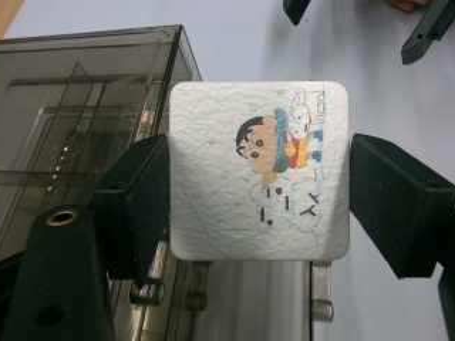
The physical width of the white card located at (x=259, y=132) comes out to 5.6 centimeters.
